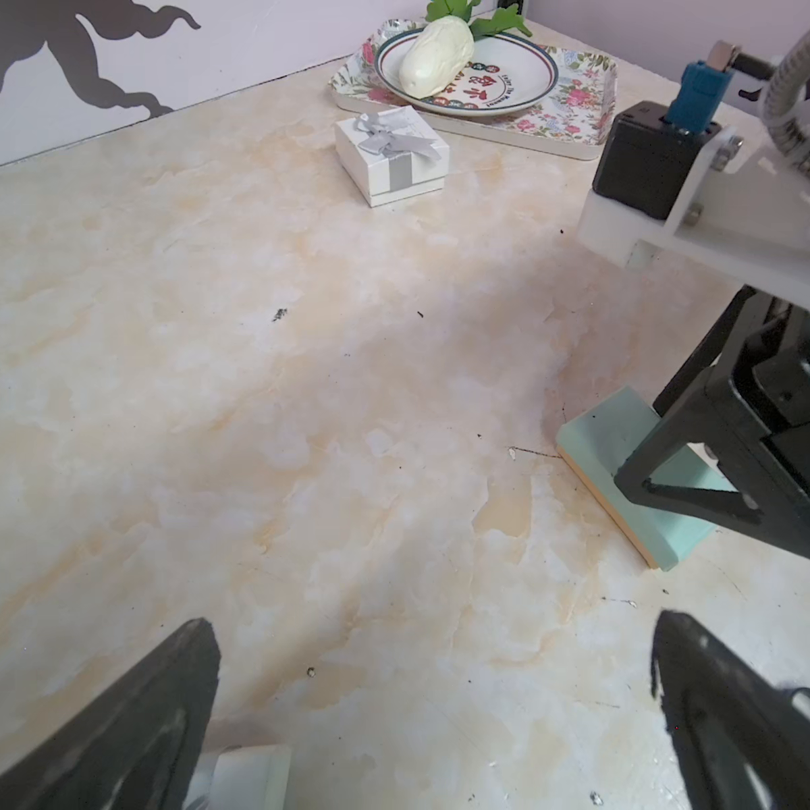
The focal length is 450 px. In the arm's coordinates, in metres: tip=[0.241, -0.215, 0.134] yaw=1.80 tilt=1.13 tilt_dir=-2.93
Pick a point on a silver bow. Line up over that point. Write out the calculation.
Silver bow: pixel (390, 146)
Spot straight below the gripper: (420, 703)
Gap right in the image ≈ -0.032 m
Gap up in the image ≈ 0.352 m
Image right, in the arm's axes = (cos(yaw), sin(yaw)) = (cos(1.80), sin(1.80)) = (-0.227, 0.974)
Image up, in the arm's axes = (-sin(yaw), cos(yaw)) = (-0.974, -0.227)
Move = gap right × image right + gap up × image up = -0.032 × (-0.227, 0.974) + 0.352 × (-0.974, -0.227) = (-0.336, -0.111) m
Goal = tip + move = (0.241, -0.215) + (-0.336, -0.111) = (-0.095, -0.326) m
Distance to move = √((-0.336)² + (-0.111)²) = 0.354 m
Lined up before the move (within 0.02 m)? 0.354 ≥ 0.02, so no
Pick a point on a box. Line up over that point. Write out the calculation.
Box: pixel (606, 449)
Spot straight below the gripper: (420, 703)
Gap right in the image ≈ 0.095 m
Gap up in the image ≈ 0.104 m
Image right, in the arm's axes = (cos(yaw), sin(yaw)) = (cos(1.80), sin(1.80)) = (-0.227, 0.974)
Image up, in the arm's axes = (-sin(yaw), cos(yaw)) = (-0.974, -0.227)
Move = gap right × image right + gap up × image up = 0.095 × (-0.227, 0.974) + 0.104 × (-0.974, -0.227) = (-0.123, 0.069) m
Goal = tip + move = (0.241, -0.215) + (-0.123, 0.069) = (0.118, -0.146) m
Distance to move = √((-0.123)² + 0.069²) = 0.141 m
Lined up before the move (within 0.02 m)? 0.141 ≥ 0.02, so no
